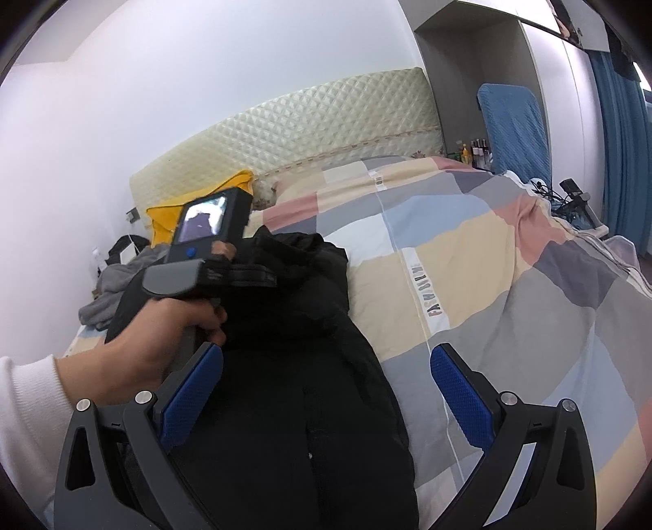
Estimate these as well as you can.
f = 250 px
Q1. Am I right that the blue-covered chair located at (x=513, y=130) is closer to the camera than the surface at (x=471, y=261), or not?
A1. no

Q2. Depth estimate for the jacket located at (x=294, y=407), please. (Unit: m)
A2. The jacket located at (x=294, y=407) sits about 0.217 m away.

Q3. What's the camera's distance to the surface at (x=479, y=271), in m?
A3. Roughly 0.335 m.

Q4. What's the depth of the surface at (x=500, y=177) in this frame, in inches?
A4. About 22.5 in from the camera.

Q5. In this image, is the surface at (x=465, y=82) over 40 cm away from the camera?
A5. yes

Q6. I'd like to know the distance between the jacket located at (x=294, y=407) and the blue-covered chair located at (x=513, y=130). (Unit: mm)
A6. The distance is about 1098 mm.

